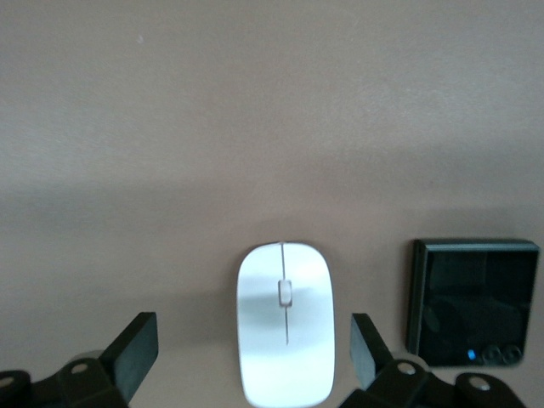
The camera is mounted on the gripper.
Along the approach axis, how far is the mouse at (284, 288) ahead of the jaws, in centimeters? Around 2.3 centimeters forward.
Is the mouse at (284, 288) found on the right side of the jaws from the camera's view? yes
